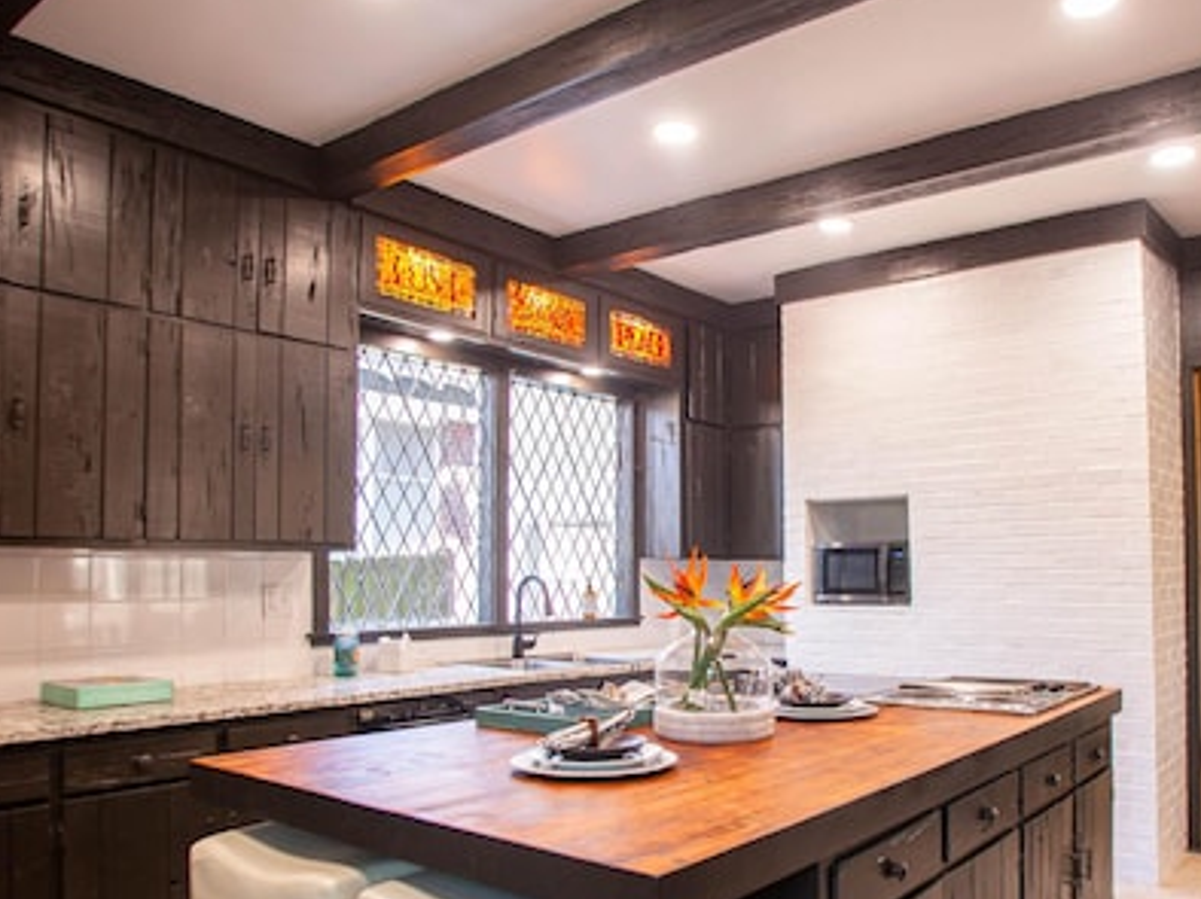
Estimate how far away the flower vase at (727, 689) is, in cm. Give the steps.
Edge pixels: (652, 705), (777, 705)
Physical size ~ 29.7 cm
Size in the image = 777 - 652 = 125 px
Focal length ~ 960 px
Depth = focal length * physical size / size in the image = 960 * 29.7 / 125 = 228.1 cm
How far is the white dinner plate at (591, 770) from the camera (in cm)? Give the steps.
Edge pixels: (510, 766), (678, 759)
Physical size ~ 32.6 cm
Size in the image = sqrt((678 - 510)**2 + (766 - 759)**2) = 168 px
Depth = focal length * physical size / size in the image = 960 * 32.6 / 168 = 186.3 cm
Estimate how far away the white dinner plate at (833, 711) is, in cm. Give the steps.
Edge pixels: (776, 713), (879, 709)
Physical size ~ 27.5 cm
Size in the image = sqrt((879 - 776)**2 + (713 - 709)**2) = 103 px
Depth = focal length * physical size / size in the image = 960 * 27.5 / 103 = 256.3 cm
